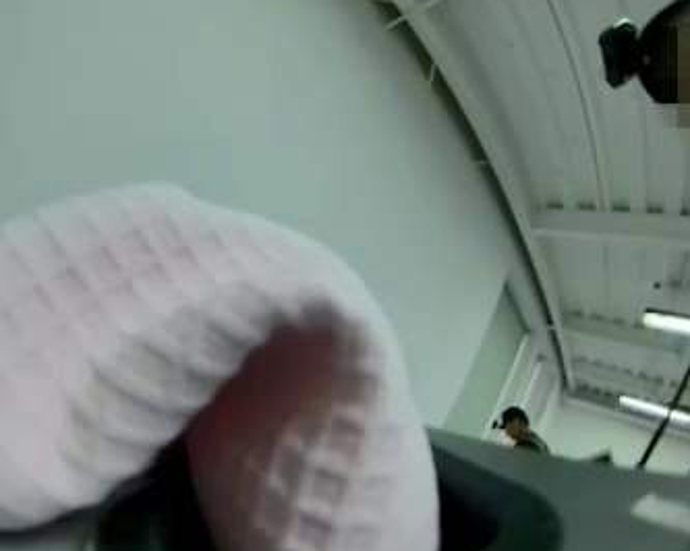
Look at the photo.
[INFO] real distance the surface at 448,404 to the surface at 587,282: 1.90 meters
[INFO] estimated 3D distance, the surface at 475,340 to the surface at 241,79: 2.17 meters
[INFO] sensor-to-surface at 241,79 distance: 0.94 meters
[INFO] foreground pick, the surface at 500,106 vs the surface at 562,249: the surface at 500,106
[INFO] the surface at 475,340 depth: 2.23 meters
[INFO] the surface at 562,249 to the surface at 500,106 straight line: 1.51 meters
